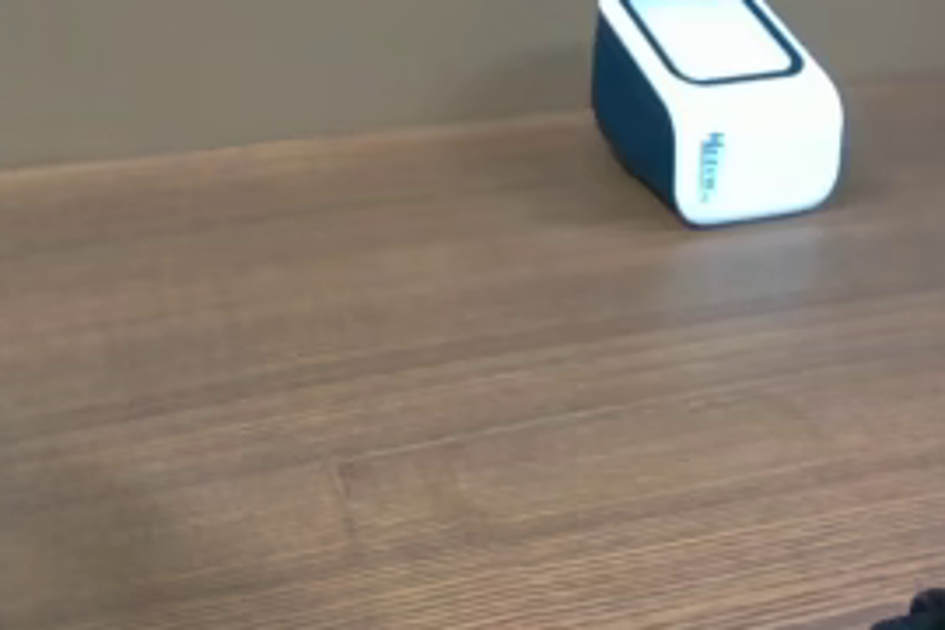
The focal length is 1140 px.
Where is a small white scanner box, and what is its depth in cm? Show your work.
Pixel: (715, 92)
Endpoints: (593, 99), (838, 99)
Apparent size = 838 - 593 = 245 px
Actual size ≈ 12.2 cm
Distance from the camera = focal length · actual size / apparent size = 1140 · 12.2 / 245 = 56.8 cm
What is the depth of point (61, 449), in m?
0.40
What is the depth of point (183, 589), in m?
0.34
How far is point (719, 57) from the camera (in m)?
0.54
